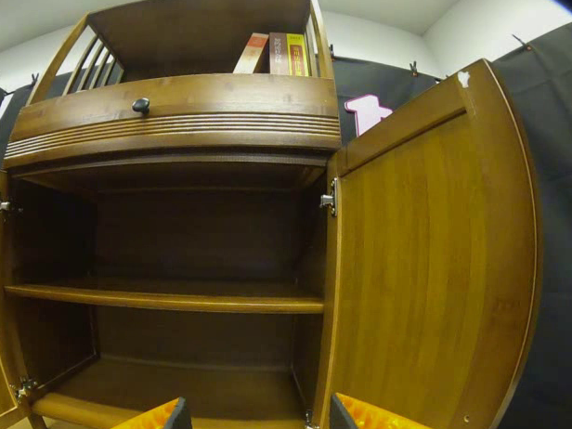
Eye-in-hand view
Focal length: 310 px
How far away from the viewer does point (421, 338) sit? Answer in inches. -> 8.0 inches
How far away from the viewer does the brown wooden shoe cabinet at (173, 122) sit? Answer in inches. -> 16.1 inches
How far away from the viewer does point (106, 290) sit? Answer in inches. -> 16.0 inches
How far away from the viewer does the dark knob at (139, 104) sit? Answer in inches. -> 15.2 inches
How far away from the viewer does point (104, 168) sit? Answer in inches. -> 16.6 inches
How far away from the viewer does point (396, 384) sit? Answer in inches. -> 8.6 inches
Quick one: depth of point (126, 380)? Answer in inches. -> 21.0 inches
